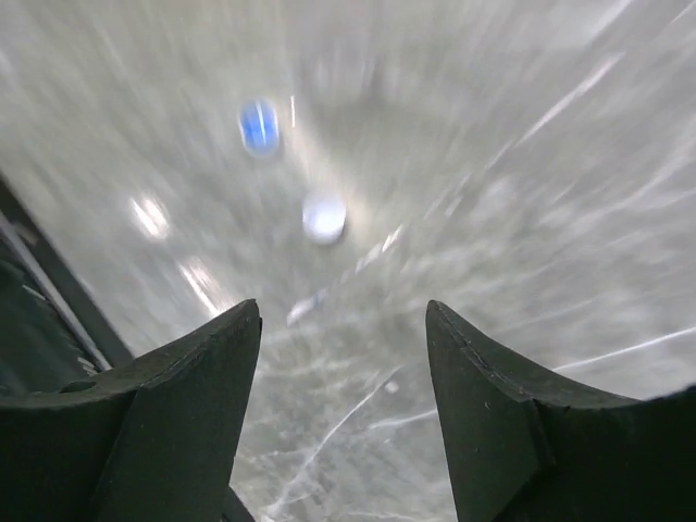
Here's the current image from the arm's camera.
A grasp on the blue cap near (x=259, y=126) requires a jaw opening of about three centimetres.
